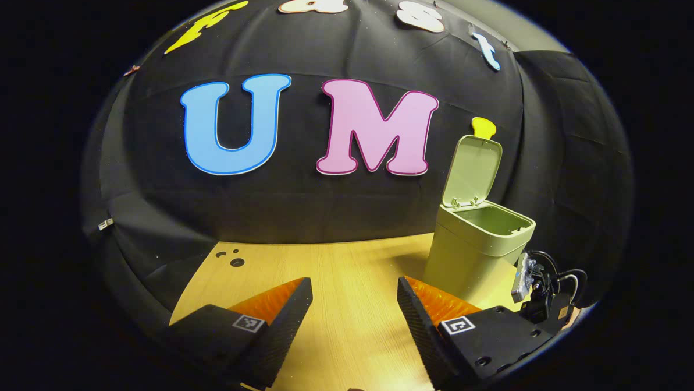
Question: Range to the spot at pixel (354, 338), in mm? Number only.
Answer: 292

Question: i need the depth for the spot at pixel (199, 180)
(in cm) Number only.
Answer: 43.7

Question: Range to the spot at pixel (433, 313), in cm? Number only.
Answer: 8.0

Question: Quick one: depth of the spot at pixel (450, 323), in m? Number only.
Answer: 0.061

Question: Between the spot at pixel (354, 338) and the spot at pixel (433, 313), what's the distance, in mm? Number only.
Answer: 349

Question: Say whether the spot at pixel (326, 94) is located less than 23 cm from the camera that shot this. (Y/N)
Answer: N

